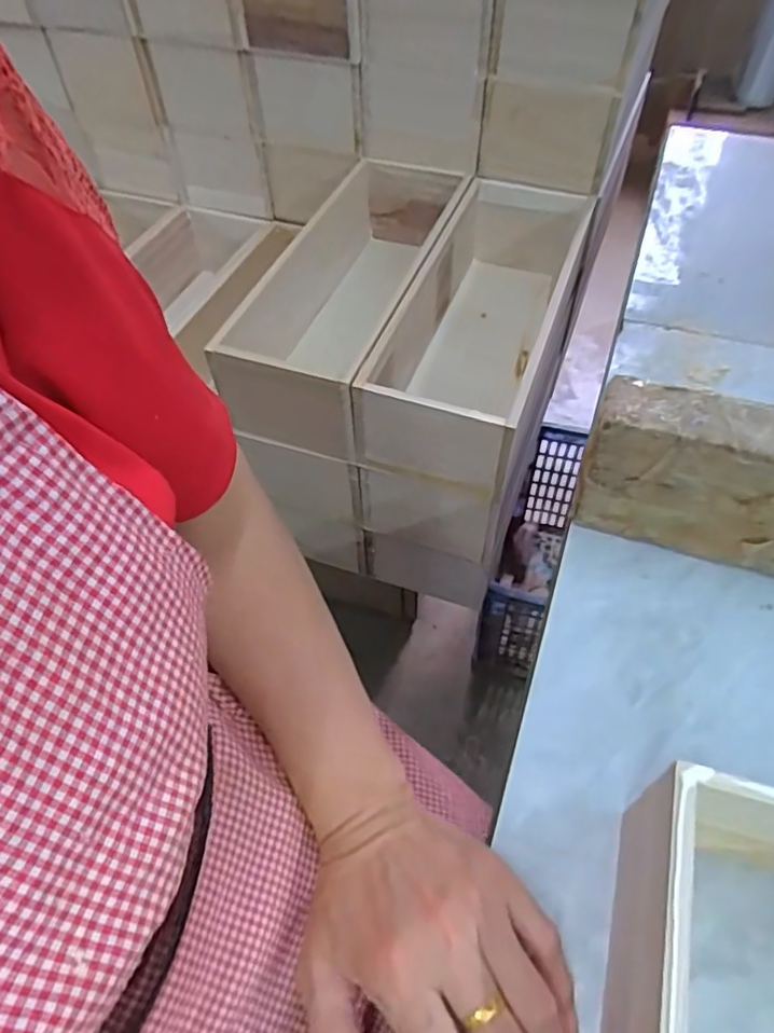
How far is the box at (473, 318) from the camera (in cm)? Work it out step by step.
Opposite edges: (523, 186), (410, 473)
True size ≈ 28.9 cm
Size in pixels = sqrt((523 - 410)^2 + (473 - 186)^2) = 308 px
Focal length ≈ 650 px
Distance from the camera = focal length * true size / size in pixels = 650 * 28.9 / 308 = 61.0 cm
